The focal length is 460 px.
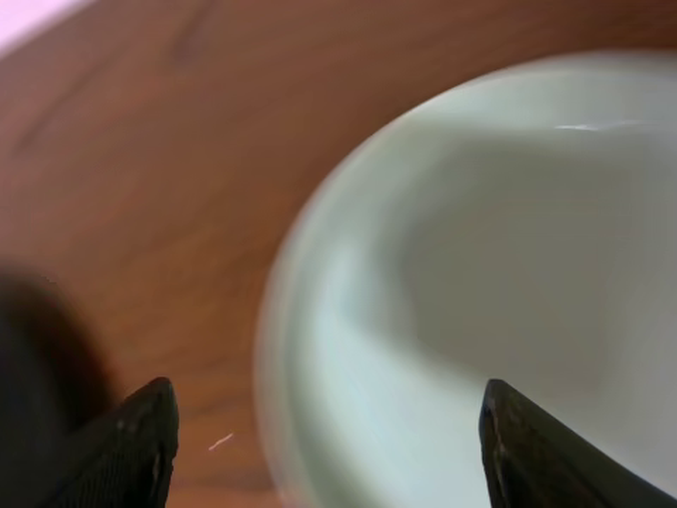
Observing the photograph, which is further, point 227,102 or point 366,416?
point 227,102

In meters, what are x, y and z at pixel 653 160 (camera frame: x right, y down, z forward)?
(0.106, -0.032, 0.156)

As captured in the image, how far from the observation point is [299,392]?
0.171 m

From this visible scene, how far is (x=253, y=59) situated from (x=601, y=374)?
0.717ft

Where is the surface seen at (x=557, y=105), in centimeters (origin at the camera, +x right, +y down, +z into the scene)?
(7.9, -5.3, 16.6)

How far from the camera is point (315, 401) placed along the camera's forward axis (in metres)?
0.172

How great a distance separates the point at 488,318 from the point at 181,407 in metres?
0.142

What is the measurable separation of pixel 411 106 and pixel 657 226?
10.5 centimetres

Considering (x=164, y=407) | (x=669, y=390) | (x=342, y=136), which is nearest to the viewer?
(x=164, y=407)

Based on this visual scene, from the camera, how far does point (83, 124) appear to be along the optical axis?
290 mm

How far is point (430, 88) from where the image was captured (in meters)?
0.202

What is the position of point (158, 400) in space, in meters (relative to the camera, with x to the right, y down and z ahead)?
(-0.031, 0.025, 0.078)

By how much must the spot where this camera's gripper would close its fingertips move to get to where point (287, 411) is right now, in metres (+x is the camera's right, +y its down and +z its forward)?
(-0.016, 0.023, 0.073)

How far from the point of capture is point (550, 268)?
0.536ft

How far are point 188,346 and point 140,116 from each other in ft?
0.480

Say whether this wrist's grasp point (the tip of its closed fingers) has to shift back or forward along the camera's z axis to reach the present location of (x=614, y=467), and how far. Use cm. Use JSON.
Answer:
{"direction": "back", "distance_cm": 2.4}

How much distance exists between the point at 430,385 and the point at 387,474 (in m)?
0.035

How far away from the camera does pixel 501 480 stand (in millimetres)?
90

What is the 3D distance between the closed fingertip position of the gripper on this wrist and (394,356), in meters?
0.084

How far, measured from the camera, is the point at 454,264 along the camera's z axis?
0.176 meters

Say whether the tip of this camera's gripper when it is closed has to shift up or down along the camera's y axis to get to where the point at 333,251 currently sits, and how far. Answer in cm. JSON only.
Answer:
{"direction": "up", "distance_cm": 3.5}

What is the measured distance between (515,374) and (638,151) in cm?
8.7

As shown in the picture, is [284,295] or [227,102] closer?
[284,295]

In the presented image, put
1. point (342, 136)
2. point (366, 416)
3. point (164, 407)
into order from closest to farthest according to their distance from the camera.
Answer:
point (164, 407) → point (366, 416) → point (342, 136)

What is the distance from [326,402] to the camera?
17.2 cm

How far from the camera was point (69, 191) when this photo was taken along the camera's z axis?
27.8 centimetres

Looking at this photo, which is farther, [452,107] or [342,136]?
[342,136]
